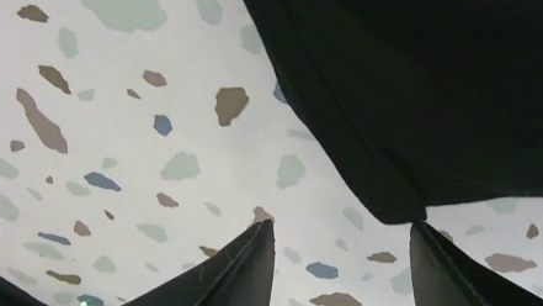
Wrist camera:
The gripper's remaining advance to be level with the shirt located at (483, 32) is 4.8 cm.
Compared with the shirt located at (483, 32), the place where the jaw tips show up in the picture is lower.
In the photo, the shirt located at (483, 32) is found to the right of the gripper.
